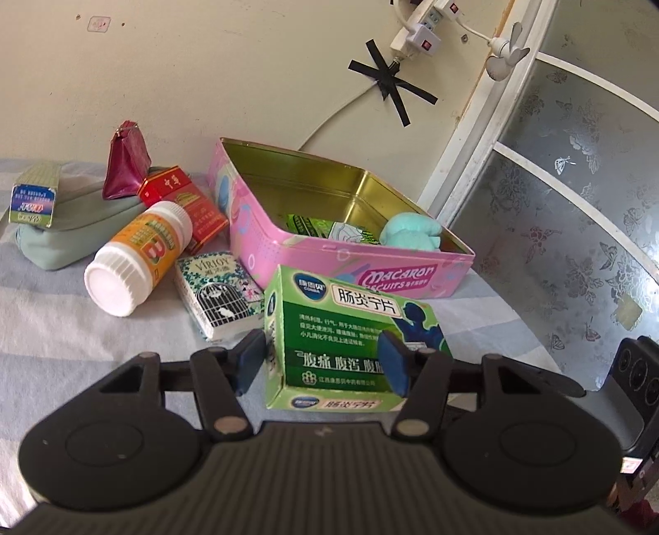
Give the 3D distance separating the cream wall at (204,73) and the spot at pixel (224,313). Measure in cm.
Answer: 37
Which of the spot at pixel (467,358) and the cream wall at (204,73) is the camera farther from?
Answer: cream wall at (204,73)
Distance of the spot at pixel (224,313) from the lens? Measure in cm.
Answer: 21
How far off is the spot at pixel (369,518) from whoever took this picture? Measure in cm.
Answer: 4
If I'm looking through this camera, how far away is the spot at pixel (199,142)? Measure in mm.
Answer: 436
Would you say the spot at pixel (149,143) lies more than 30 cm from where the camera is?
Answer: yes
